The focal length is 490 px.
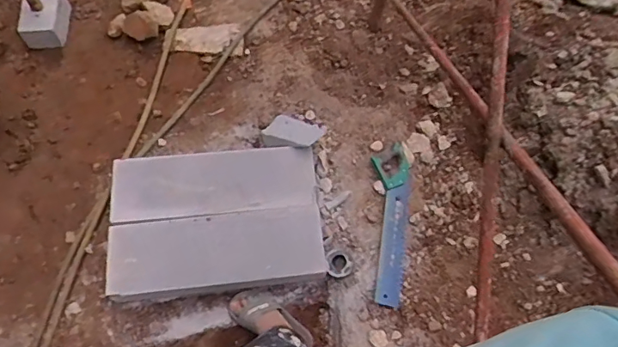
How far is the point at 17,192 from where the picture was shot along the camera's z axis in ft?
5.16

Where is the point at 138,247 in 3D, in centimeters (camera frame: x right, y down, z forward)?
(-47.3, 20.7, 136.2)

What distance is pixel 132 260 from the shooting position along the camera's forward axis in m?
1.36

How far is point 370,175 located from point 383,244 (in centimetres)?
23.4

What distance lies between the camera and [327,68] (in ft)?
5.66

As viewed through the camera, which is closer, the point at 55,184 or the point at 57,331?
the point at 57,331

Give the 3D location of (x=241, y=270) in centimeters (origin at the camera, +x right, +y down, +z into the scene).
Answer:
(-19.2, 28.0, 140.3)

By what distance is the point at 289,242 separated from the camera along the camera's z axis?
1.40 m

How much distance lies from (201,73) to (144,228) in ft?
2.04

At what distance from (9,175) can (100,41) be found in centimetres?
59.0

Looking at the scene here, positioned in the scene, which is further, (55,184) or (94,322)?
(55,184)

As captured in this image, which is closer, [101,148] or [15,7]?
[101,148]

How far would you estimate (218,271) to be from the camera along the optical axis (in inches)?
55.02

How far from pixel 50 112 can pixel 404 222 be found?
4.156 feet

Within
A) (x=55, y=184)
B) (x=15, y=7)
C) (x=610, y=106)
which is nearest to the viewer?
(x=610, y=106)

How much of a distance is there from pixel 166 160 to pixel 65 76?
710mm

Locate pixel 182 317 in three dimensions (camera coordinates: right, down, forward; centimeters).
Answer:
(-35.5, 40.4, 137.4)

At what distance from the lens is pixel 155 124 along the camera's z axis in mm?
1637

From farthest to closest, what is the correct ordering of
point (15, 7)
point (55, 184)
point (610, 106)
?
point (15, 7)
point (55, 184)
point (610, 106)

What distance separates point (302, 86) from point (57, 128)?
85.5cm

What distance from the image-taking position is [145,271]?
1365 mm

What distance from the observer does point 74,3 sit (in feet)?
6.25

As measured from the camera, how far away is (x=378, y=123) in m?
1.62
